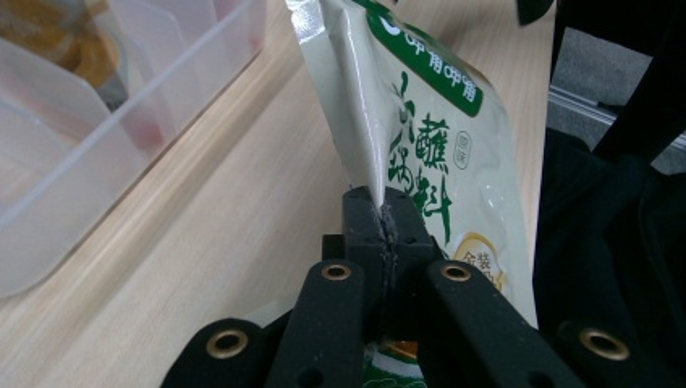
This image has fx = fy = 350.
The camera is separated from the pouch at pixel column 429, row 122 by 5.1 in.
The camera is separated from the spot at column 169, row 322 by 6.1 in.
The camera is separated from the spot at column 571, row 80 by 55.5 in.
The camera is separated from the spot at column 304, row 105 by 9.1 in.
